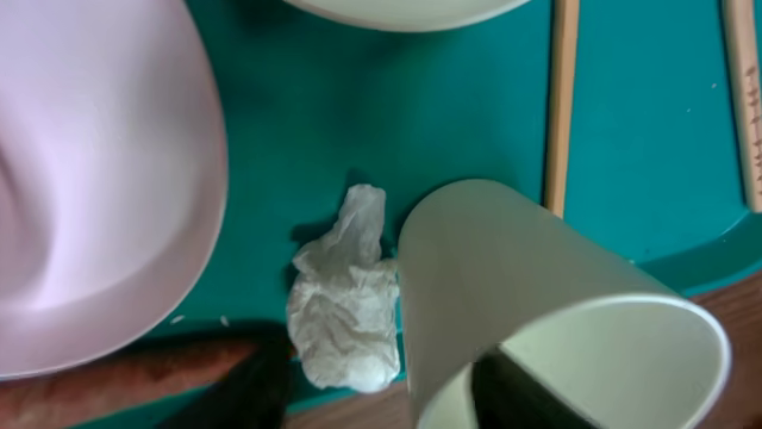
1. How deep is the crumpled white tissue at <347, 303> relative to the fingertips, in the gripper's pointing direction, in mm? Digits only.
49
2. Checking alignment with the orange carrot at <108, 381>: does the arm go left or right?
left
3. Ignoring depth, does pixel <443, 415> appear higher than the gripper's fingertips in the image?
no
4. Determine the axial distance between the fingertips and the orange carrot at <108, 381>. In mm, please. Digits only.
37
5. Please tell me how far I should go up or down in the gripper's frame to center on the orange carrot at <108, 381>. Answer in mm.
54 down
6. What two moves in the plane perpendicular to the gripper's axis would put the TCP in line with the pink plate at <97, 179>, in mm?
96 left; 26 up
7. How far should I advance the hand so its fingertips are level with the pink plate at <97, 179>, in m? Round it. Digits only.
0.05
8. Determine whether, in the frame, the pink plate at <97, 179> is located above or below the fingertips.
above
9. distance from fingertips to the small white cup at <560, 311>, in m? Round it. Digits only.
0.04
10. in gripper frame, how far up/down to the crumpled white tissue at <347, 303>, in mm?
24 down
